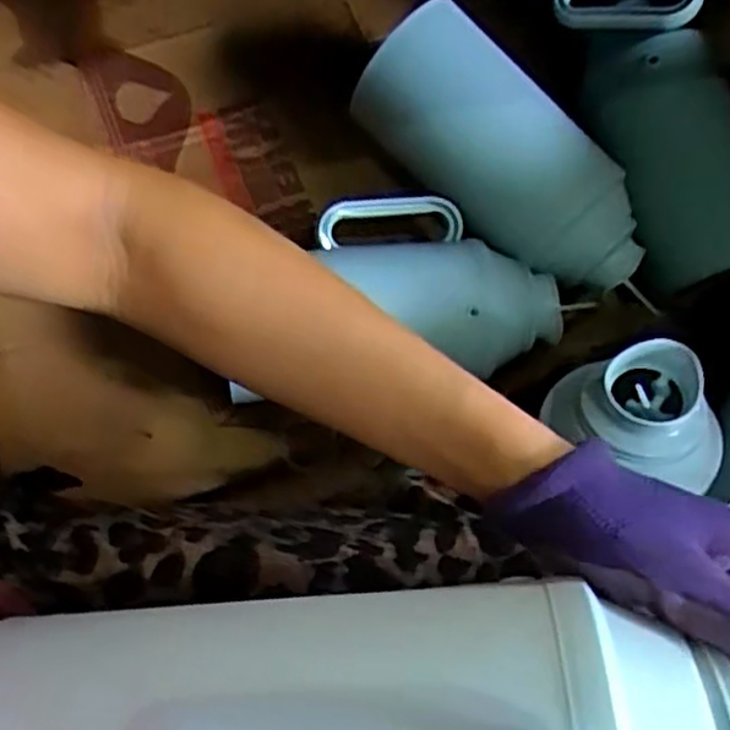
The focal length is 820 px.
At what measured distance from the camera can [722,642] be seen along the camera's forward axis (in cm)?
31.4

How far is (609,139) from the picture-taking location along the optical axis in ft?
2.881

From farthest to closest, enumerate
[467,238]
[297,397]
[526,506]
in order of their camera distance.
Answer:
[467,238]
[297,397]
[526,506]

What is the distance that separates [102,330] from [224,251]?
0.504m

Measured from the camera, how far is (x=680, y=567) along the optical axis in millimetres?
323

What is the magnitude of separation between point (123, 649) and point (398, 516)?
0.575 feet

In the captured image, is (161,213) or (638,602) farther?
(161,213)

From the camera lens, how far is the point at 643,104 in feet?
2.919

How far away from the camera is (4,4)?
0.943 metres

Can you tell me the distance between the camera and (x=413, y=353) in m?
0.370

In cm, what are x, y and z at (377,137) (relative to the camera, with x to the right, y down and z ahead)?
(1.2, -25.3, 95.2)

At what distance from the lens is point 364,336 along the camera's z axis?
14.64 inches

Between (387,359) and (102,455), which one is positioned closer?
(387,359)

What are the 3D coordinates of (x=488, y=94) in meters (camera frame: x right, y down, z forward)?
(0.116, -0.257, 0.822)

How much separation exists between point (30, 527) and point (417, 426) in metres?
0.265

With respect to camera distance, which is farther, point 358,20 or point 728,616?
point 358,20

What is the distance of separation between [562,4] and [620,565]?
2.534 ft

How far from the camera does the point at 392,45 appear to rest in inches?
33.52

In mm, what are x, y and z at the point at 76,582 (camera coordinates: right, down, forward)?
(-166, 125, 454)

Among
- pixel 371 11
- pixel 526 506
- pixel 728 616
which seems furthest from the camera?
pixel 371 11

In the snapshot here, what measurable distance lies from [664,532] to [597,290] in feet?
1.942

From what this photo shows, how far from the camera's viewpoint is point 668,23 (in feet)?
2.980

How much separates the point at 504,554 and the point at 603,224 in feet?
1.714
